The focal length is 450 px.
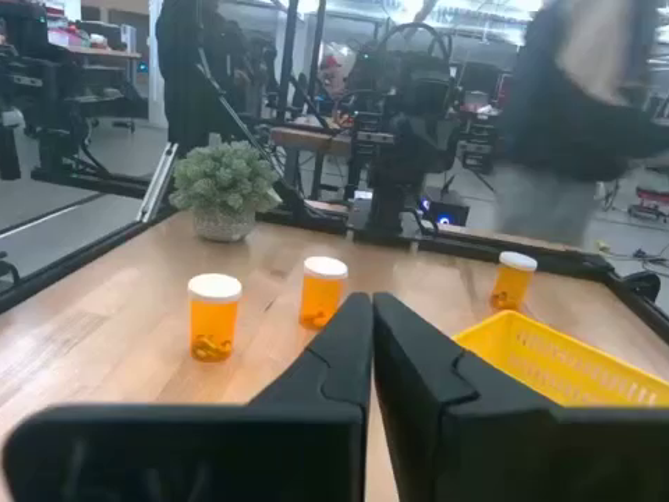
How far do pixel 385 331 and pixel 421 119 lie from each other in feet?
1.75

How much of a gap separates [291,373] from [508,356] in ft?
1.39

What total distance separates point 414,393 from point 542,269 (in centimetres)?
75.7

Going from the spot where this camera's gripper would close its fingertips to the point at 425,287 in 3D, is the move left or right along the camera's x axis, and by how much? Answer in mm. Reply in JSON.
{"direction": "right", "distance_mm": 116}

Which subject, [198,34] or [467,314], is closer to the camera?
[467,314]

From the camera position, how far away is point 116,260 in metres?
0.55

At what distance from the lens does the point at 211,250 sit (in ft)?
2.06

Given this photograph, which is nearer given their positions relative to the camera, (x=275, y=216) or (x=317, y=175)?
(x=275, y=216)

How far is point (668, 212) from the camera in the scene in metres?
4.08

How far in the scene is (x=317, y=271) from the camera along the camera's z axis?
45.1 cm

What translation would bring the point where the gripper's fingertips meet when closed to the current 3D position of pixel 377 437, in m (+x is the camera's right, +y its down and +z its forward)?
(0.024, 0.121, 0.226)

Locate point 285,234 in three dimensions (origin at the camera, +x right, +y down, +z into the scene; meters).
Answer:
(-0.082, -0.026, 0.738)

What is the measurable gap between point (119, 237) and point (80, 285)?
5.19 inches

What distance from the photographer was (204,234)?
63.5 cm

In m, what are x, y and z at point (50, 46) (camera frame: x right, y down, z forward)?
(-0.438, -0.315, 0.674)

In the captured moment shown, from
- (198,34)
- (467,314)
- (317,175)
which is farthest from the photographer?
(317,175)

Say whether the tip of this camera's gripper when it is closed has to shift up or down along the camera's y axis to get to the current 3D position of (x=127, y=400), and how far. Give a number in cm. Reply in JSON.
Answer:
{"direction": "down", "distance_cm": 9.3}

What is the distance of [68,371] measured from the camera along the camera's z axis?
347 millimetres

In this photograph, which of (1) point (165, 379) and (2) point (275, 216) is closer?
(1) point (165, 379)

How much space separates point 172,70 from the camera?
0.70 metres

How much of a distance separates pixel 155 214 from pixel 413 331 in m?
0.68

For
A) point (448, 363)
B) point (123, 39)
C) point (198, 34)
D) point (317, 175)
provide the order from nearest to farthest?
point (448, 363) < point (198, 34) < point (317, 175) < point (123, 39)

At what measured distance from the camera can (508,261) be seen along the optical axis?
577 mm

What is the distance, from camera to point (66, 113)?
703mm

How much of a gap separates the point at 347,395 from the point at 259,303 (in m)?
0.45

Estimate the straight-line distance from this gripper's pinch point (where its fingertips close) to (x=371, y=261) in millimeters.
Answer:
573

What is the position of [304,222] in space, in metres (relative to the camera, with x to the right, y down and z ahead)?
(-0.052, -0.049, 0.775)
